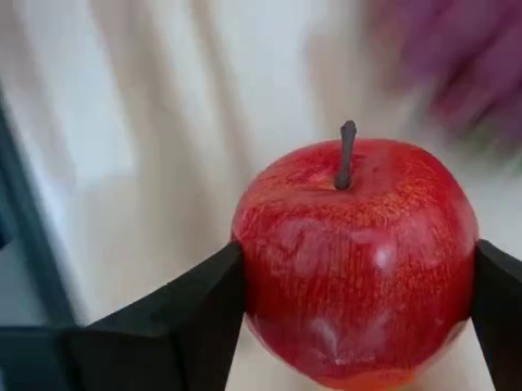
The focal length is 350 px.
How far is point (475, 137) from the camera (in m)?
0.159
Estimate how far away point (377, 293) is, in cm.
8.3
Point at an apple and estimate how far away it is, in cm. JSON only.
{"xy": [356, 226], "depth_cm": 8.6}
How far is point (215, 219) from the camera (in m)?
0.172
